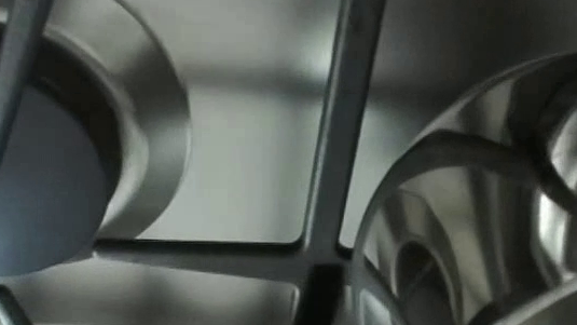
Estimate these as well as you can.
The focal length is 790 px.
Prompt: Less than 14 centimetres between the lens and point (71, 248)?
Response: no

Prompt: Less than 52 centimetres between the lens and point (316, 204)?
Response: yes

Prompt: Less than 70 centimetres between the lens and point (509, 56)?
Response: yes

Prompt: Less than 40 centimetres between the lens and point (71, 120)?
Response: yes

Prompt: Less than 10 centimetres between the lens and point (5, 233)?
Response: no

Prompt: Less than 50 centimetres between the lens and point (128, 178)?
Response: yes

